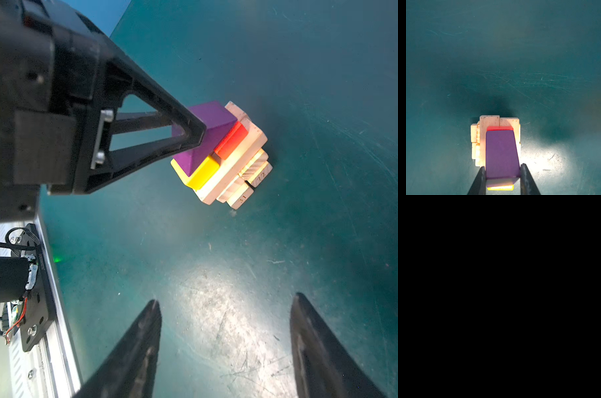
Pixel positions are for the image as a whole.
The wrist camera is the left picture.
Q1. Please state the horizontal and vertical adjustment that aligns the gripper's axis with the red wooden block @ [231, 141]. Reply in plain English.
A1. Move the gripper 1.5 centimetres to the right and 3.4 centimetres up.

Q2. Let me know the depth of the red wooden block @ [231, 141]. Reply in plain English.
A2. It's roughly 18.0 centimetres from the lens.

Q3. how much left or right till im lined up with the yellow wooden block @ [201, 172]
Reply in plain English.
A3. Approximately 1.0 centimetres to the left.

